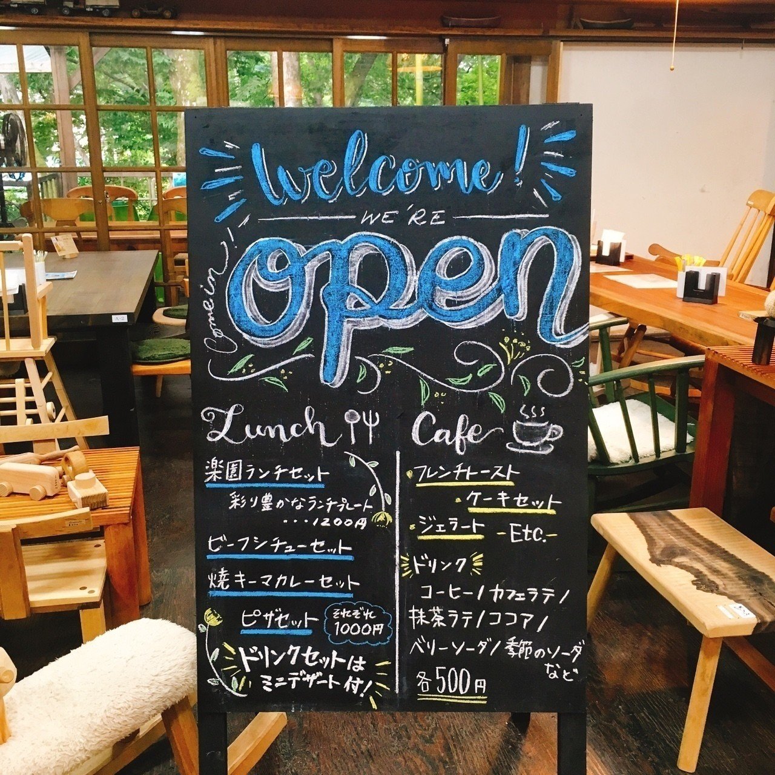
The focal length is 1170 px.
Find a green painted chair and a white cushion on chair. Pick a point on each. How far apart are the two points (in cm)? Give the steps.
Green painted chair: pixel (639, 428), depth ≈ 440.2 cm
White cushion on chair: pixel (639, 432), depth ≈ 437.0 cm
Gap across the image ≈ 1.4 cm
Depth gap = 440.2 − 437.0 = 3.2 cm
Straight-line distance = √(gap across the image² + depth gap²) = √(1.4² + 3.2²) = 3.5 cm
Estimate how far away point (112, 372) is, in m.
5.146
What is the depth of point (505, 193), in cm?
296.5
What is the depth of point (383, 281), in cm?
299.2
